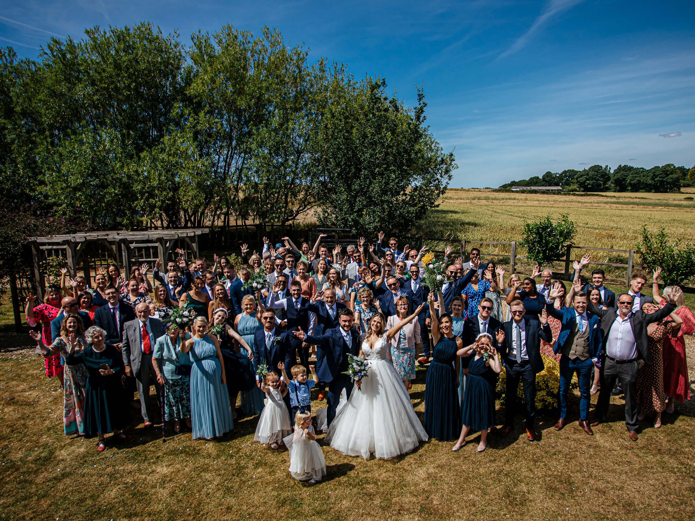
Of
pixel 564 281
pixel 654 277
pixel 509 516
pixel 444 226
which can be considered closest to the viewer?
pixel 509 516

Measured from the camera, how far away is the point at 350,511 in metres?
4.72

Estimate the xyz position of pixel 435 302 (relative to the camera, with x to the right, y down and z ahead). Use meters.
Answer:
(1.75, 0.82, 7.91)

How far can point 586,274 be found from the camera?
17.5 meters

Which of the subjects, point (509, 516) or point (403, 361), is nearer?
point (509, 516)

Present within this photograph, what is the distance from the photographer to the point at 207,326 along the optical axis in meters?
6.03

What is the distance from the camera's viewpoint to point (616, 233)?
24772 millimetres

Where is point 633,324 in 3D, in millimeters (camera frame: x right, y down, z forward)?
(4138, 930, 5666)

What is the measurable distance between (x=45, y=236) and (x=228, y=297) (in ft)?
26.5

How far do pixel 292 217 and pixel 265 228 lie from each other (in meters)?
3.52

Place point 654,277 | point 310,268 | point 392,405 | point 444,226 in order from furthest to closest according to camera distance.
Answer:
point 444,226 → point 310,268 → point 654,277 → point 392,405

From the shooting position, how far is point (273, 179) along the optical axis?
21633 millimetres

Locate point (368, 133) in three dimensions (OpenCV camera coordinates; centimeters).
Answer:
(98, -592, 1880)

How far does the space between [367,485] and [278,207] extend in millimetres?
18553

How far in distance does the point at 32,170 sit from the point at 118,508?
23635 millimetres

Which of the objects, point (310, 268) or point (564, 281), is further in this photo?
point (564, 281)

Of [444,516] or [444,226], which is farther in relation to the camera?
[444,226]

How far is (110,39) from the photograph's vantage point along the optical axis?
2143 centimetres

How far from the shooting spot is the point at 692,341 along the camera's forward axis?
32.0ft

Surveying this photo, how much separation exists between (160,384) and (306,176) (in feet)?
56.7

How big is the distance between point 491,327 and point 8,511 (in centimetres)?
664

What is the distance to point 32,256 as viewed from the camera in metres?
11.4

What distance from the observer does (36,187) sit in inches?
840
